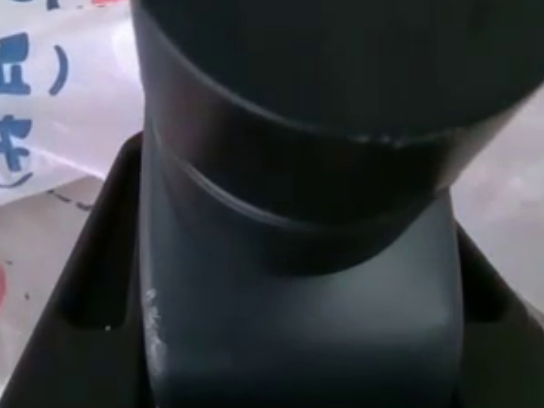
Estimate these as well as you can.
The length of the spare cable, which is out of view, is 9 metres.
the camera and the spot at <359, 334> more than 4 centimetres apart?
yes
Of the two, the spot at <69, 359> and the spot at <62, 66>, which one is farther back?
the spot at <62, 66>
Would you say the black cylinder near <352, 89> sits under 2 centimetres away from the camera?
no
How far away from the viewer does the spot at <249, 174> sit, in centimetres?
~4.9 centimetres
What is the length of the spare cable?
The spare cable is 9 metres long.
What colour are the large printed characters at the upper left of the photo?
Blue
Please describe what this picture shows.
The picture shows a close-up of a large, dark, rounded object in front of the camera, with pale, crinkled material bearing blue printed characters behind it.
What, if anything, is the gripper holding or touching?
A dark, rounded object
